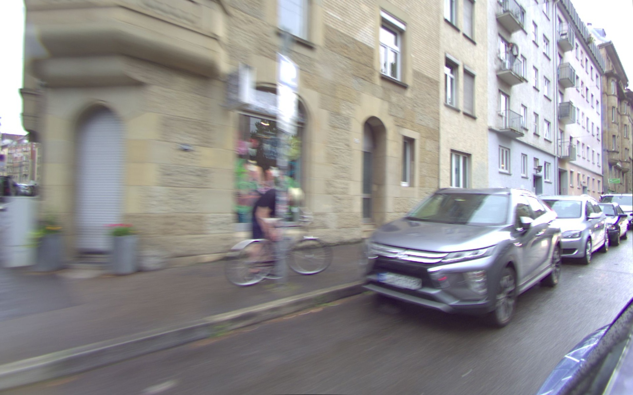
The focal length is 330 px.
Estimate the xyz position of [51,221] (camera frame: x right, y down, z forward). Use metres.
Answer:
(-4.42, 0.46, 5.54)

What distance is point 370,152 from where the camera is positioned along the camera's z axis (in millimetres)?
10518

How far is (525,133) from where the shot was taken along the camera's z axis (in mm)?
16726

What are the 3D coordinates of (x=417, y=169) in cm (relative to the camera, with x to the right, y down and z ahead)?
(360, -79, 1115)

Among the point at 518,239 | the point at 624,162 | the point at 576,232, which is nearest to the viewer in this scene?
the point at 518,239

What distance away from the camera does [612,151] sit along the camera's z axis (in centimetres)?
3809

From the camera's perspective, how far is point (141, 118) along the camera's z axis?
5633mm

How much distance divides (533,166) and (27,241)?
887 inches

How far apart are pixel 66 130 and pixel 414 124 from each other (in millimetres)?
9444

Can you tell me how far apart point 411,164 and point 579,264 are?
5257 mm

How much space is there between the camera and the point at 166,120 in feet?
19.0

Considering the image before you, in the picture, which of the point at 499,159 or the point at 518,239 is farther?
the point at 499,159

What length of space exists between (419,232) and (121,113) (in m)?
5.21

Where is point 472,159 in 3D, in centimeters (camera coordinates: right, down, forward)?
(689, -140, 1405)

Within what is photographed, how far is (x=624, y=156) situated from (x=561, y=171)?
32.1 m

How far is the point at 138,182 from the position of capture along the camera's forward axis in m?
5.60

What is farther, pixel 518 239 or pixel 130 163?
pixel 130 163

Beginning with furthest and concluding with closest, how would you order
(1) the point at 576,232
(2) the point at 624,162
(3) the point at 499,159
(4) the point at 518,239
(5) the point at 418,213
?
(2) the point at 624,162 > (3) the point at 499,159 > (1) the point at 576,232 > (5) the point at 418,213 > (4) the point at 518,239

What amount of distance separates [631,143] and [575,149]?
115 feet

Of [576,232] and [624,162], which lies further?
[624,162]

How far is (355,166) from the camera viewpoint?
9.03m

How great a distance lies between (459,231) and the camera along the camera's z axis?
3.88 m

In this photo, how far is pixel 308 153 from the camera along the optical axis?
808cm
